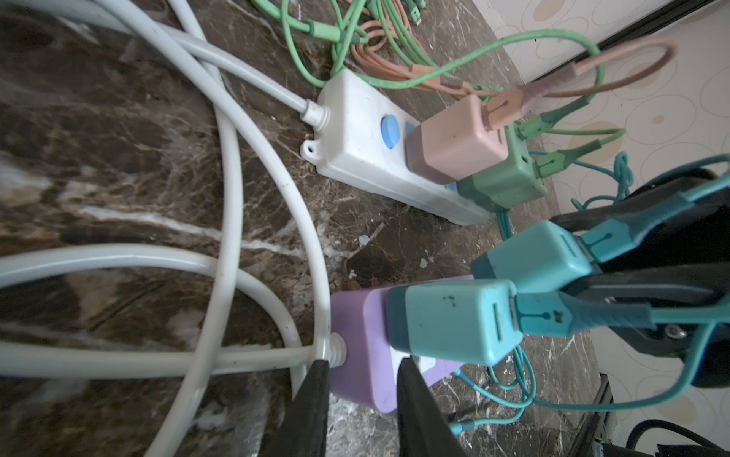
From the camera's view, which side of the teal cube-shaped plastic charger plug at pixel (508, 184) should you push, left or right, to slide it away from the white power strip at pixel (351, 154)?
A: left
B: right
A
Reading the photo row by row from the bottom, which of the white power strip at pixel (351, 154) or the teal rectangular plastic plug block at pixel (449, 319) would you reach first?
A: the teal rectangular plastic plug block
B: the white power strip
A
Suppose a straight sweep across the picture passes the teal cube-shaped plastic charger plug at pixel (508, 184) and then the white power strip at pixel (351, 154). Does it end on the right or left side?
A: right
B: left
B
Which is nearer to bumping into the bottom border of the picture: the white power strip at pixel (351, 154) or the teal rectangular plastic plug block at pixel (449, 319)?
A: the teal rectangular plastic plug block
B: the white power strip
A
